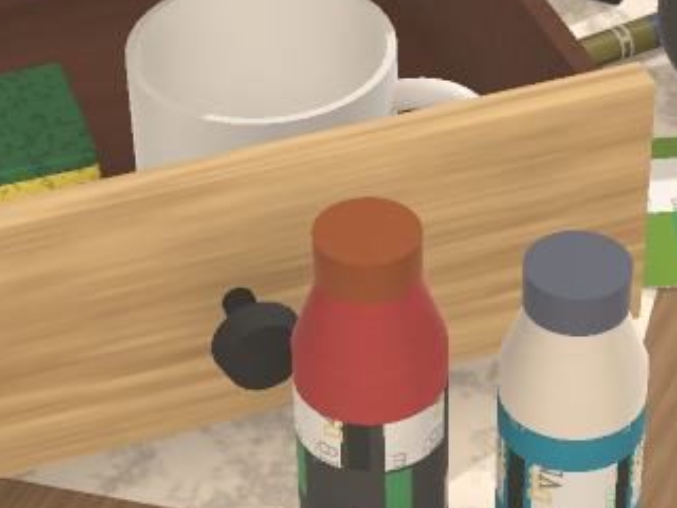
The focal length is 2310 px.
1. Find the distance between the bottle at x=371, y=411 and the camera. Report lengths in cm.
About 63.2 cm
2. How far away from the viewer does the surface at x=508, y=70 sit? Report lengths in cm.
About 79.4 cm
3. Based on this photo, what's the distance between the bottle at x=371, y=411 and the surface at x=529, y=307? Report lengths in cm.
About 5.2 cm
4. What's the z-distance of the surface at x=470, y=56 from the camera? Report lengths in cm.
About 83.1 cm
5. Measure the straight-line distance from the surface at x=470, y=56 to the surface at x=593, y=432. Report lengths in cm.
About 22.8 cm
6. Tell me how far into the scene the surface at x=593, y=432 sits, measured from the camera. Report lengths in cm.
About 63.8 cm
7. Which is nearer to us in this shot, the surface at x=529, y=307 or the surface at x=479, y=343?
The surface at x=529, y=307
